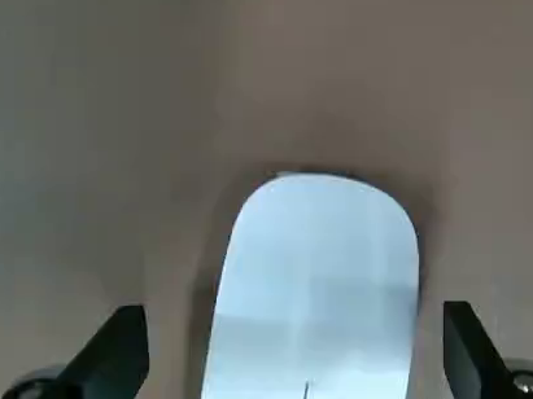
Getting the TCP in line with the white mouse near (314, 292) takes 0.5 cm right and 1.1 cm up.
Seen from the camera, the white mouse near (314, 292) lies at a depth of 14.2 cm.
